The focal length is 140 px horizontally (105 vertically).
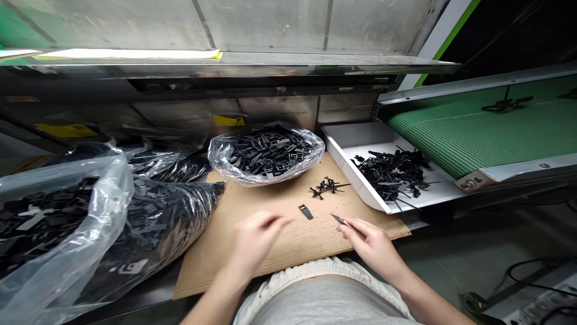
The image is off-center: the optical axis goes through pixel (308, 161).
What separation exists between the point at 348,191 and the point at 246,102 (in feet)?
1.643

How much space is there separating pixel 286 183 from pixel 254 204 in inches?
5.25

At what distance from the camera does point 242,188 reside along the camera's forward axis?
470mm

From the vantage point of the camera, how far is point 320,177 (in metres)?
0.526

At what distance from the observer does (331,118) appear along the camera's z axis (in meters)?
0.586

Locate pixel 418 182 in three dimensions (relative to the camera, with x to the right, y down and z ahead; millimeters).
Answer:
(361, 90, 469)

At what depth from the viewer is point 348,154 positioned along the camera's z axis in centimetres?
61.5

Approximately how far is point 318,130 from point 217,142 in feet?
1.242

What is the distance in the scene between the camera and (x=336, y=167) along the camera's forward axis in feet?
1.829

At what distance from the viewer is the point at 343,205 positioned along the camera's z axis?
43.3 cm

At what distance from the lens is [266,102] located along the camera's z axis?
470mm

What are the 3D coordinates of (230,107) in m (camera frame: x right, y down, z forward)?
(-0.240, -0.224, 0.444)

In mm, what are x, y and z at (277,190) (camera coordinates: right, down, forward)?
(-101, 123, 474)

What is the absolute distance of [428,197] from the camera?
408 mm

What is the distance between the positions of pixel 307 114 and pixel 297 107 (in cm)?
8.3

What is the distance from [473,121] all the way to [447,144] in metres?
0.162

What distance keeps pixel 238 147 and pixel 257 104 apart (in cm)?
20.4

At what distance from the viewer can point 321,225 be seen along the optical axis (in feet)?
1.267
